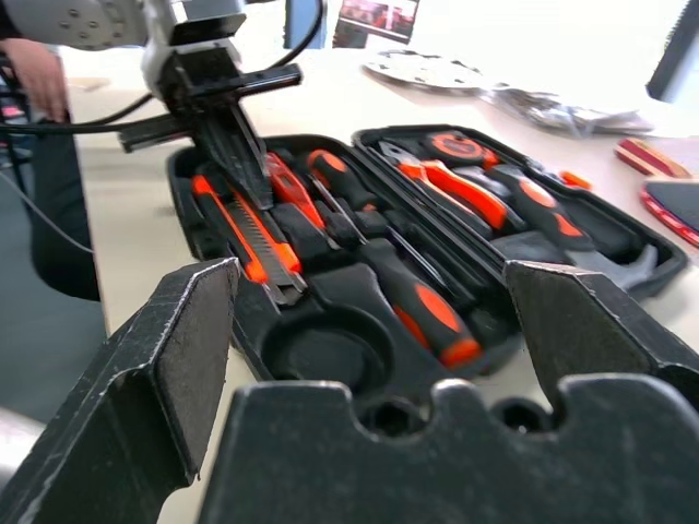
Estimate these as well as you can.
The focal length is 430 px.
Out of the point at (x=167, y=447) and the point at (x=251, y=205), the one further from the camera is the point at (x=251, y=205).
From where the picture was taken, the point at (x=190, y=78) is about 259 mm away.
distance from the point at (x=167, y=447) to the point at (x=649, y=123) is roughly 661 mm
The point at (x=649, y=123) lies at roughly 540 mm from the camera.
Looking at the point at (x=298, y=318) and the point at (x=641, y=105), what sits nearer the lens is the point at (x=298, y=318).
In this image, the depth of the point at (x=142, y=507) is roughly 61 mm.
